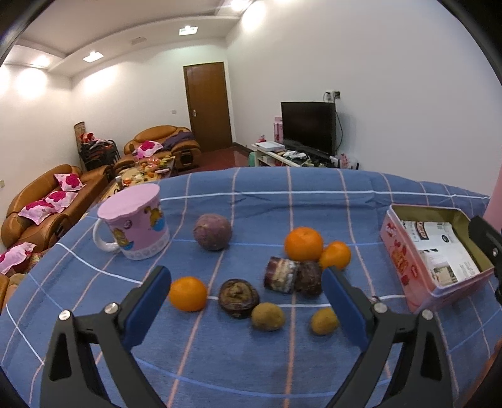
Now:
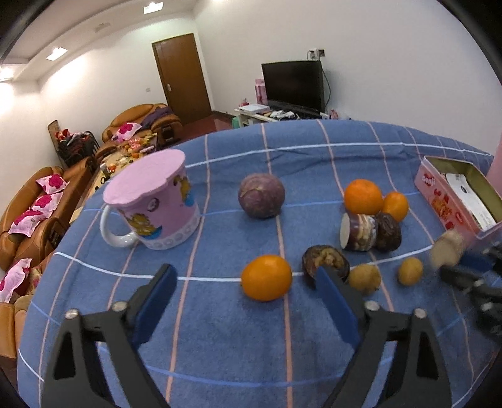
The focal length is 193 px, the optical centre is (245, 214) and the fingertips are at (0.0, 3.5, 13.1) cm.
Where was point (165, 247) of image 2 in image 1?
[135, 258]
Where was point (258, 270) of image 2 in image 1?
[182, 286]
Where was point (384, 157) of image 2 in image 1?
[348, 205]
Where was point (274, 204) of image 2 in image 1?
[216, 240]
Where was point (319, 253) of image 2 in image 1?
[232, 285]
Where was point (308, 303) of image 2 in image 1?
[215, 323]
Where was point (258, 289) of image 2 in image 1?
[177, 300]
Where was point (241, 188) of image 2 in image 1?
[195, 223]
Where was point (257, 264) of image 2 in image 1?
[181, 282]
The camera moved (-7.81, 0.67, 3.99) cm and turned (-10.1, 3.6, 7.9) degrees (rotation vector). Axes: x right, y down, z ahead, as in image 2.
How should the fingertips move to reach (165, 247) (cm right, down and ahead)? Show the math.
In image 1: (135, 258)
Lens distortion: too large to triangulate
Depth ≈ 20.4 cm
Right of the camera ≈ -9.2 cm
Down from the camera ≈ 3.7 cm
Offset = (right, down, depth) - fingertips = (-9.2, 3.7, 20.4) - (0.0, 3.5, 13.1) = (-9.2, 0.2, 7.3) cm
Between the fingers? no
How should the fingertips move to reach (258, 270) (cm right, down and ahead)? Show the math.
In image 1: (182, 286)
Lens distortion: too large to triangulate
Depth ≈ 13.9 cm
Right of the camera ≈ 1.0 cm
Down from the camera ≈ 4.2 cm
Offset = (right, down, depth) - fingertips = (1.0, 4.2, 13.9) - (0.0, 3.5, 13.1) = (1.0, 0.7, 0.8) cm
Between the fingers? maybe
